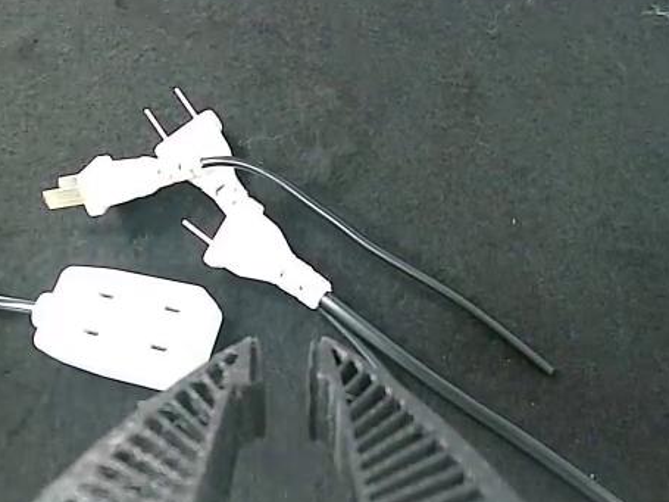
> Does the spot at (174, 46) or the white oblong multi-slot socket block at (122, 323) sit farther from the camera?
The spot at (174, 46) is farther.
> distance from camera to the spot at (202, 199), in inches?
The camera is 9.1 in from the spot at (202, 199).
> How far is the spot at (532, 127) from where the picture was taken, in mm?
The camera is 237 mm from the spot at (532, 127).
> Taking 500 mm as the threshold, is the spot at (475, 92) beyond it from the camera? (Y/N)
N
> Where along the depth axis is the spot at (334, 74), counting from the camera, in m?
0.250 m or so.
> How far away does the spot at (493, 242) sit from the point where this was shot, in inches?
Around 8.7 in.
